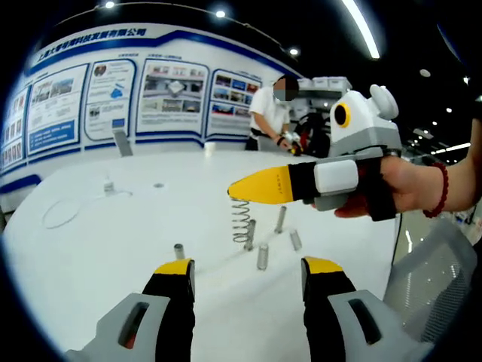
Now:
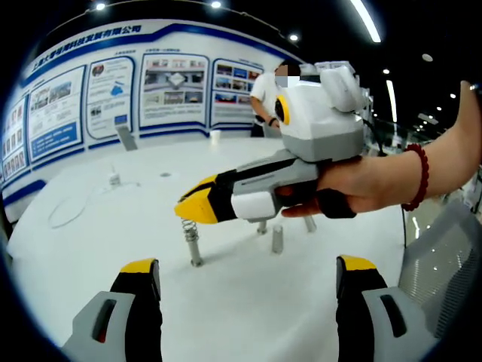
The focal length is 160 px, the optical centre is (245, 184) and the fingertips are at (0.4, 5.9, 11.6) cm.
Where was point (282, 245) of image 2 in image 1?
[268, 262]
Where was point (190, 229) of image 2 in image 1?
[177, 244]
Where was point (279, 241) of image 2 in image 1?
[265, 258]
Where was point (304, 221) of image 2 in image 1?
[290, 240]
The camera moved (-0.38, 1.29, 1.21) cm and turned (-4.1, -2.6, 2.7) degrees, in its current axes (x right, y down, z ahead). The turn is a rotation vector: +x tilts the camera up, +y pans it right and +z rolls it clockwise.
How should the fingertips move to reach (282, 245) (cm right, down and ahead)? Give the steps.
Match in image 1: (268, 262)
Lens distortion: small
Without the rotation = (268, 262) rotated by (4.1, 2.6, -2.7) degrees = (278, 248)
Shift in x = 278 − 282 = -4 px, too small to triangulate
Depth ≈ 22.5 cm
Right of the camera ≈ 5.7 cm
Down from the camera ≈ 9.1 cm
Offset = (right, down, depth) − fingertips = (5.7, 9.1, 22.5) − (0.4, 5.9, 11.6) = (5.3, 3.2, 10.9) cm
Is that point where the fingertips would close? no
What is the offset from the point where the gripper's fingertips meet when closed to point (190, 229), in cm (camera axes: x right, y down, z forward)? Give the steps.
Match in image 1: (177, 244)
Lens distortion: too large to triangulate
Depth ≈ 16.9 cm
Right of the camera ≈ -6.2 cm
Down from the camera ≈ 5.1 cm
Offset = (right, down, depth) − fingertips = (-6.2, 5.1, 16.9) − (0.4, 5.9, 11.6) = (-6.6, -0.8, 5.3) cm
Is that point where the fingertips would close? no
